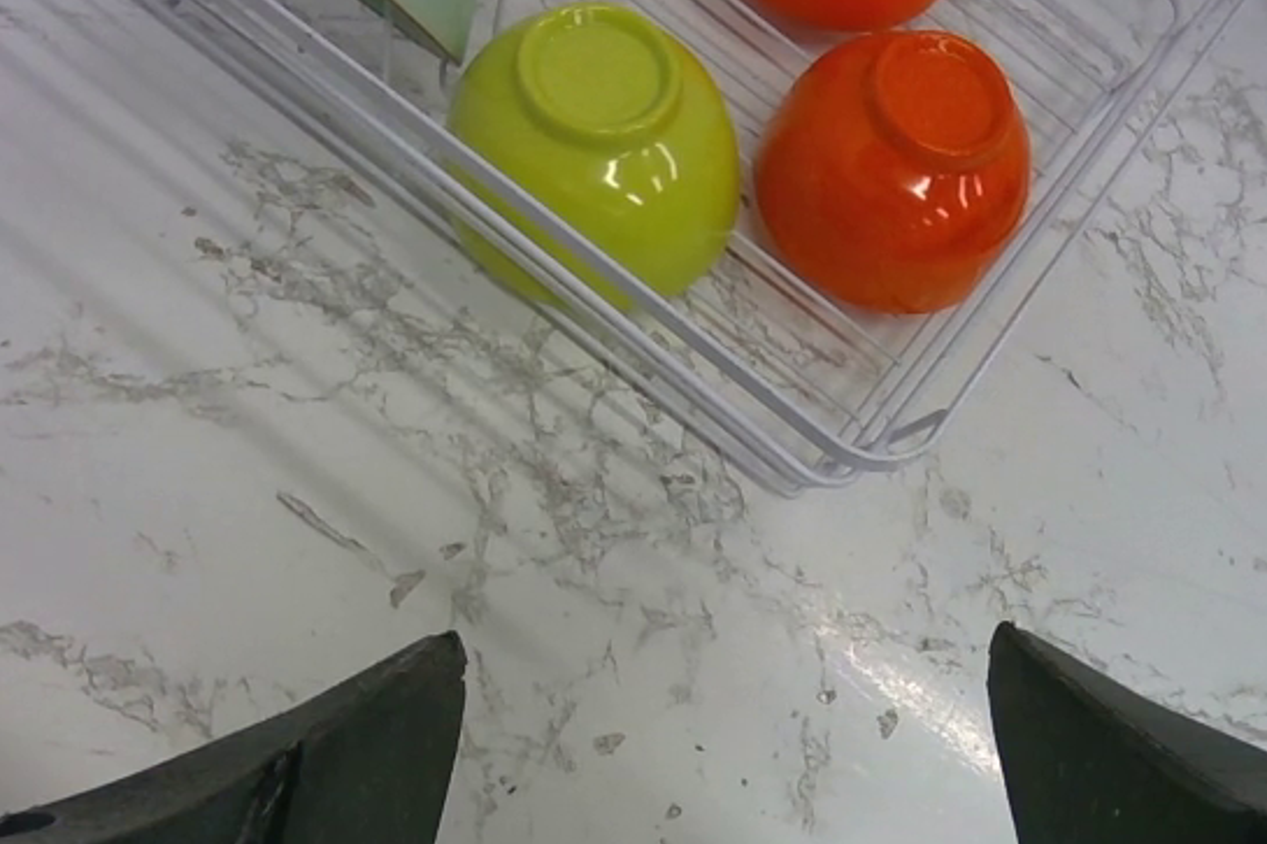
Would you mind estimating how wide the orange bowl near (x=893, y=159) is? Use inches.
Approximately 3.8 in.

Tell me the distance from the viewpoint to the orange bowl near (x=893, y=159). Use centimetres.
Approximately 31.8 cm.

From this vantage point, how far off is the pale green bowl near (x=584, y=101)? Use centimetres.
Approximately 29.3 cm.

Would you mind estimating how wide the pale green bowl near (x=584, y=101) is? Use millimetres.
Approximately 97 mm.

